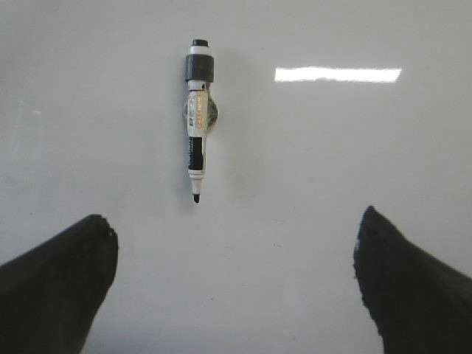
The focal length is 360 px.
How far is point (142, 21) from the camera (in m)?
0.318
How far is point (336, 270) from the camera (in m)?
0.348
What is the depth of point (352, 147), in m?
0.326
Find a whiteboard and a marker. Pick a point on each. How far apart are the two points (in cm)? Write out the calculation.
Whiteboard: pixel (309, 170), depth ~ 33.2 cm
Marker: pixel (198, 125), depth ~ 30.5 cm
Gap in the image plane ~ 10.7 cm
Depth gap = 33.2 - 30.5 = 2.7 cm
Distance = sqrt(gap in the image plane**2 + depth gap**2) = sqrt(10.7**2 + 2.7**2) = 11.0 cm
